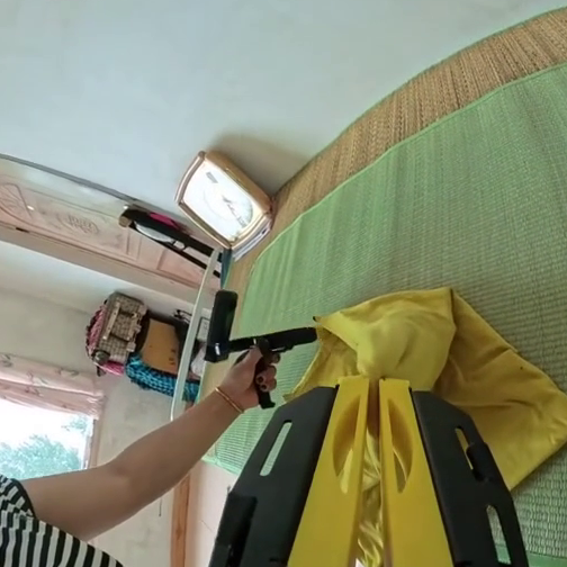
Query: Find the distance between the point at [561, 242] and the camera. (in mm)
Result: about 232 millimeters
Query: What's the camera depth reading for the point at [244, 117] in mm?
Result: about 898 millimeters
Query: Which is at less depth: the point at [556, 545] or the point at [329, 153]?
Result: the point at [556, 545]
Query: Work out how far the point at [138, 266] is from the camera's viewpoint. (in mm)
Result: about 2060 millimeters
Query: In this picture, how far from the camera is the point at [170, 199] in mm?
Result: about 1289 millimeters
Query: Need depth of the point at [291, 362] from the camera. (in mm)
Result: about 581 millimeters
Query: What is the distance between the point at [244, 117] and the point at [138, 266], measured point to point in mm?
Result: about 1455 millimeters
